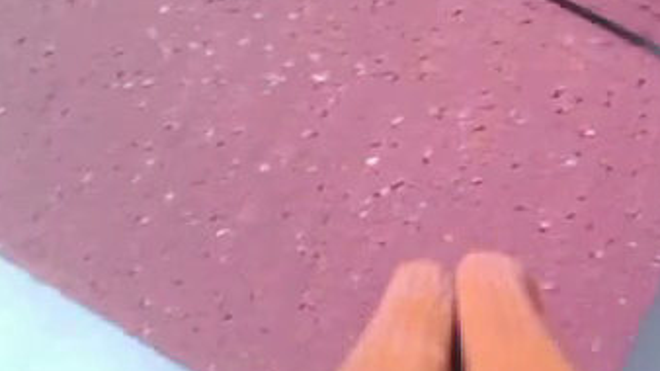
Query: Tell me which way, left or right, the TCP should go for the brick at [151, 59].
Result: left
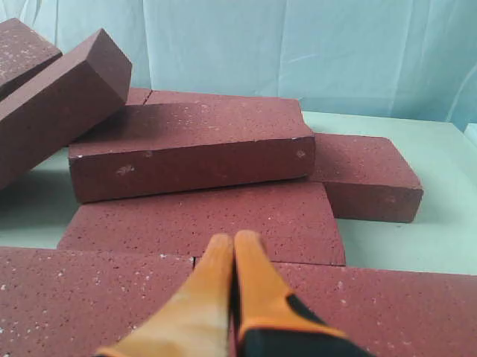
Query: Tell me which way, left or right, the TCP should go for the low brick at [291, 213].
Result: right
